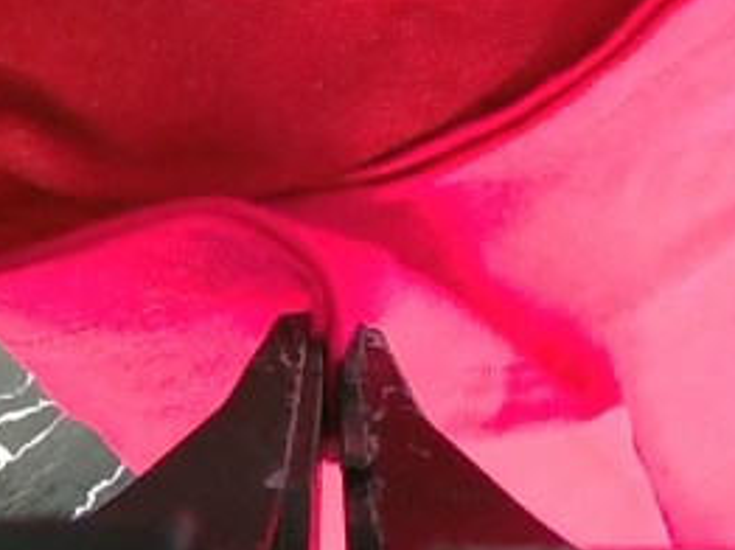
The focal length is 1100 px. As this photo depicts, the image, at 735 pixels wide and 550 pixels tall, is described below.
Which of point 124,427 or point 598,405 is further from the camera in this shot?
point 598,405

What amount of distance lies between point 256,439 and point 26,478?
129 millimetres

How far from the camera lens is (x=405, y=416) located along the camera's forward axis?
0.105m

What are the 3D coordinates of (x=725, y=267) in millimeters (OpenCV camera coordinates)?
(92, -2, 284)

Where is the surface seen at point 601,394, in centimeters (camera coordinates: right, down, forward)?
(5.9, 3.0, 27.9)

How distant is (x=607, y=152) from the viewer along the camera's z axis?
221 mm

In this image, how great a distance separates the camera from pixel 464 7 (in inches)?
6.43

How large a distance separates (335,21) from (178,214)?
1.38 inches

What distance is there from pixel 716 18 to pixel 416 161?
0.058 metres

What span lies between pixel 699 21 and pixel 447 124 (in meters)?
0.046

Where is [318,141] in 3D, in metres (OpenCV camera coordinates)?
(-0.007, -0.020, 0.165)

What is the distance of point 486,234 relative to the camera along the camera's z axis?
219 mm

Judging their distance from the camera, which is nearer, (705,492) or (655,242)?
(655,242)

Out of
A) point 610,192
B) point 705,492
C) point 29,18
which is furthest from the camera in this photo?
point 705,492

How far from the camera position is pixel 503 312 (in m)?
0.237

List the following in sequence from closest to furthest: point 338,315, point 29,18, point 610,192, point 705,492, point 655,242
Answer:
point 29,18
point 338,315
point 610,192
point 655,242
point 705,492

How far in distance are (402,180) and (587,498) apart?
0.152m

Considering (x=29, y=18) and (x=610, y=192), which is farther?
(x=610, y=192)

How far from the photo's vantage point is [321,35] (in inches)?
6.00

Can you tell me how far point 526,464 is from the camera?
269mm

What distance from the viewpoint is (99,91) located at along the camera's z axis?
139 mm

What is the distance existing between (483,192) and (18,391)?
9.3 centimetres

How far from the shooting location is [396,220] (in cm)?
19.2
